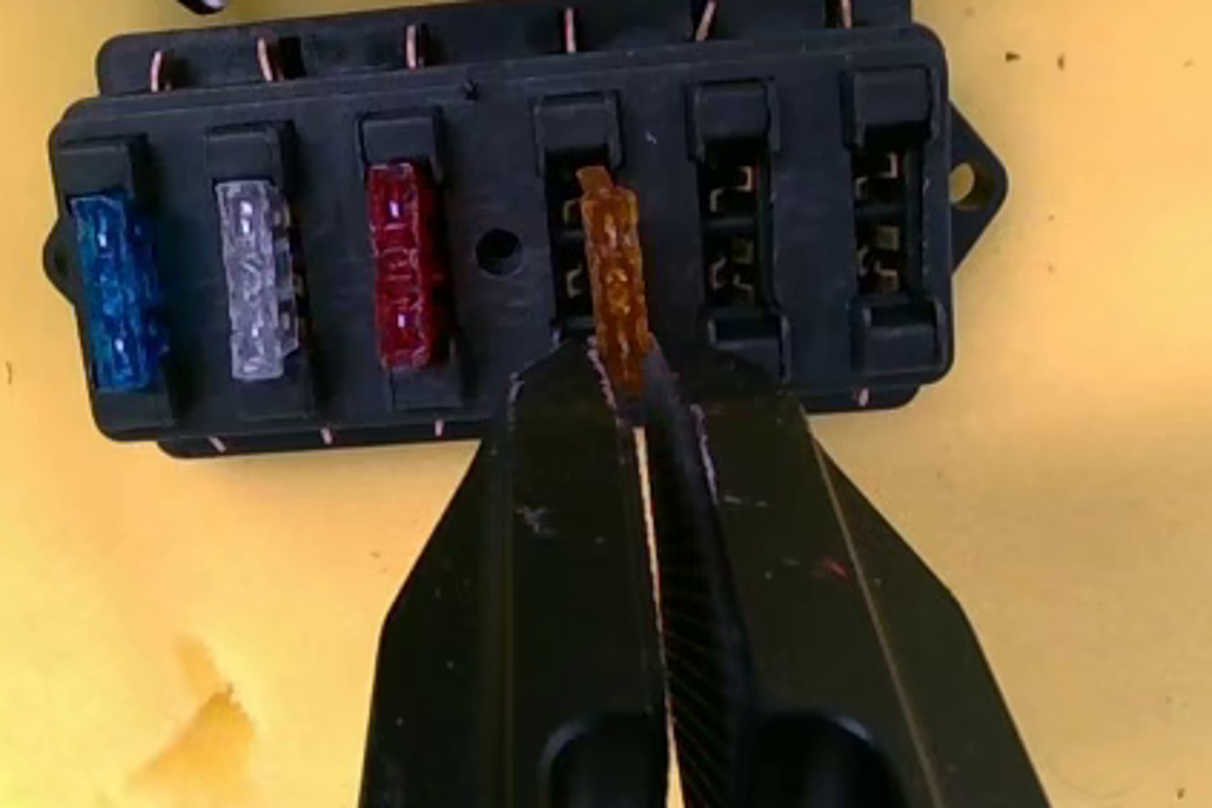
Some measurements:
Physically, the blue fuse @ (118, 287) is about 2.0 centimetres in length.
